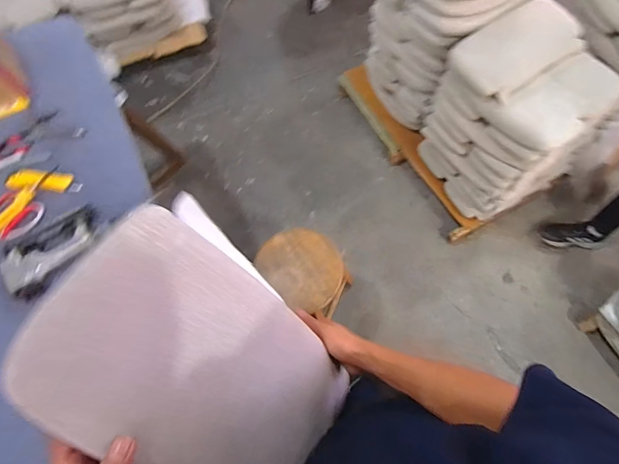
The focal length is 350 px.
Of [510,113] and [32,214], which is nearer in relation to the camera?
[32,214]

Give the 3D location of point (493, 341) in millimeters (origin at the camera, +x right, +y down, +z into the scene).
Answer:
(743, 441, 1339)

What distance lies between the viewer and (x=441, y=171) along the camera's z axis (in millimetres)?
1487

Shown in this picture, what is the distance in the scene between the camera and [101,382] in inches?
11.58

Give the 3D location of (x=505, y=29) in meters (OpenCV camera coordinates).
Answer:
(0.634, -0.651, 1.076)

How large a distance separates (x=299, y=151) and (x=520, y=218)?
3.641 ft

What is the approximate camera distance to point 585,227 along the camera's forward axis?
1.414m

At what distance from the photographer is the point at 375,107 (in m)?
1.708

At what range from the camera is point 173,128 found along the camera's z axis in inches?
74.44

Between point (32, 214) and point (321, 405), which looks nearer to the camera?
point (321, 405)

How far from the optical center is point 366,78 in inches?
67.76

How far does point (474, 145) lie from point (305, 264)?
0.726 m

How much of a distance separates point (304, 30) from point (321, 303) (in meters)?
1.793

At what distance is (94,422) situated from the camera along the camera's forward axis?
0.294 meters

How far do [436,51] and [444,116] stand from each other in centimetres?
22.5

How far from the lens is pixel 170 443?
0.334 metres

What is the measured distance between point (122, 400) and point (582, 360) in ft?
5.440

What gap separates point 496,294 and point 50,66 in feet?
5.761

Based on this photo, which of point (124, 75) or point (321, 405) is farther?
point (124, 75)

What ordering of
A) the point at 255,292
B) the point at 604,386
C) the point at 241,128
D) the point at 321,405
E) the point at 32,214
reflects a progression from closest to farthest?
the point at 255,292 < the point at 321,405 < the point at 32,214 < the point at 604,386 < the point at 241,128

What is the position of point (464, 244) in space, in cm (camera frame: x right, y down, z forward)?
(69.1, 5.5, 148.4)

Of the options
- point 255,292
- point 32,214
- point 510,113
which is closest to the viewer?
point 255,292

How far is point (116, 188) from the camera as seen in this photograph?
94.5 cm
